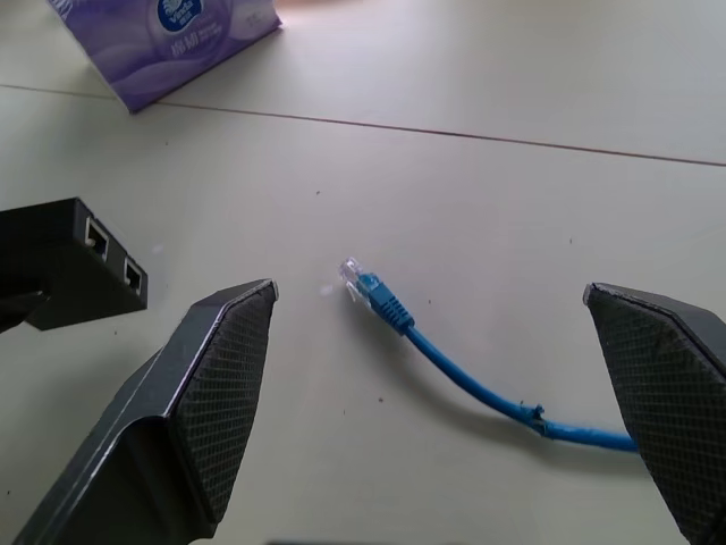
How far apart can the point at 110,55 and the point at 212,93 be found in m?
0.062

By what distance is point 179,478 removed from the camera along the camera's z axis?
0.062 m

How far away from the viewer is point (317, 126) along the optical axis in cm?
26.3

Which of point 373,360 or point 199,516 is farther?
point 373,360

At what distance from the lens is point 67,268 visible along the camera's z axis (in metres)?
0.140

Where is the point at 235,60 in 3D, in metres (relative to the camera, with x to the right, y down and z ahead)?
(-0.086, -0.150, 0.315)

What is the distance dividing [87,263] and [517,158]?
192 millimetres

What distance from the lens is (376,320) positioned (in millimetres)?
185

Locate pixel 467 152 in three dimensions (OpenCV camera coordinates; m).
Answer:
(0.057, -0.061, 0.229)

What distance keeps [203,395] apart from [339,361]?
11.3cm

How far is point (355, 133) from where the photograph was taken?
0.253m

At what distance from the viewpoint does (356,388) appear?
0.556ft

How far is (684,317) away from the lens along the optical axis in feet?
0.241

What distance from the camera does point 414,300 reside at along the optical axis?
0.608 feet

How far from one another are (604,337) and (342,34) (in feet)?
0.970

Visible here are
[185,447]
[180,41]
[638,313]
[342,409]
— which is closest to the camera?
[185,447]

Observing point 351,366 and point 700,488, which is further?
point 351,366

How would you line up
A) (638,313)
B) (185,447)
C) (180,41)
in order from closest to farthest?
(185,447)
(638,313)
(180,41)

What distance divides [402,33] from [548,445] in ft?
0.904

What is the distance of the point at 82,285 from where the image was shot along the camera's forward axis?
0.149 m

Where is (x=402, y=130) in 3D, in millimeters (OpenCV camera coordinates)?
(25, -79, 248)

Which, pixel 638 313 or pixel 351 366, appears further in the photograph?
pixel 351 366

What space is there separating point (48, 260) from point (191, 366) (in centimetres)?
10.1
